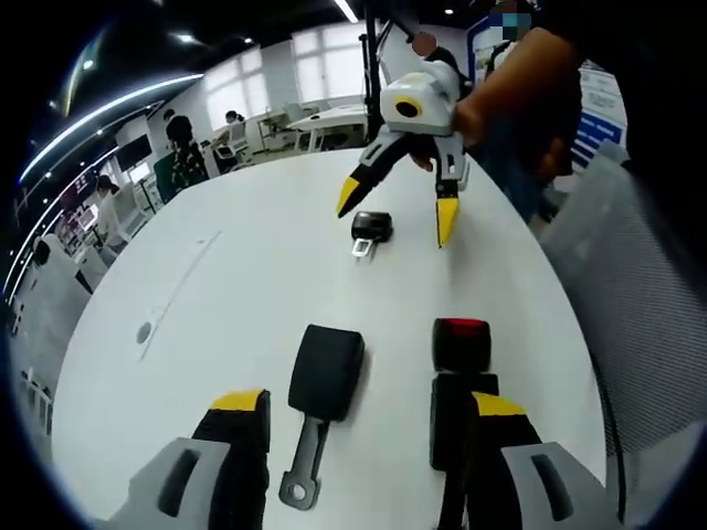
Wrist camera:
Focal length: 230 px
### Distance of the spot at pixel (285,89) from the lens? Roughly is fine. Spell it out.
Two hundred seventy-five centimetres

### Which is nearest the camera out of the spot at pixel (372,387) and the spot at pixel (343,455)?
The spot at pixel (343,455)

### Give me the depth of the spot at pixel (167,246). Roughly is fine. Spell it out.
Forty-one centimetres

### Looking at this photo, what's the depth of the spot at pixel (467,283)? Roughly is fine. Spell it out.
Twenty-five centimetres

### the depth at the spot at pixel (398,284)? Roughly is fine. Spell it out.
Twenty-six centimetres

### How far from the camera would you say the spot at pixel (529,341) is? Roughly is fine. Spell it out.
Nineteen centimetres

